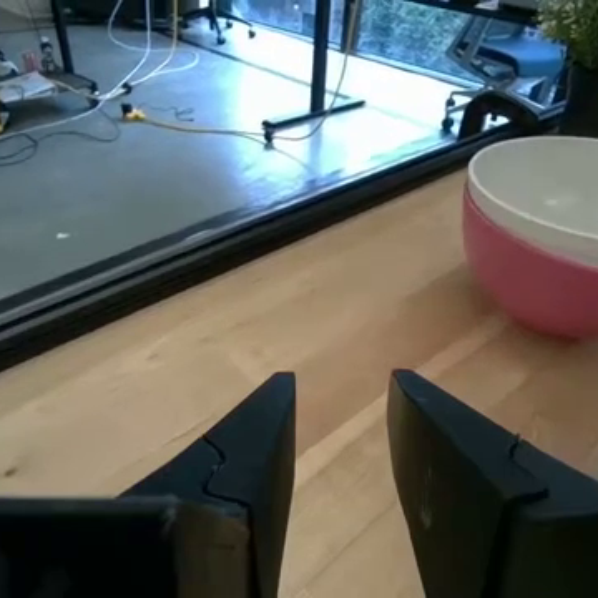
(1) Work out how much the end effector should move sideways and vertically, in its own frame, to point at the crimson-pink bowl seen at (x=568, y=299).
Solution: right 14.0 cm and down 4.4 cm
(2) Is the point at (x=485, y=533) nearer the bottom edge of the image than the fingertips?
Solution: yes
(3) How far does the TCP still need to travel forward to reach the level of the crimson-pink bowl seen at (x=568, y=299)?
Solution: 18.2 cm
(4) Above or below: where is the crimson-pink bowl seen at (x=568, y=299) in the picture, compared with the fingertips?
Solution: above
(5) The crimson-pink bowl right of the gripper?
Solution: yes
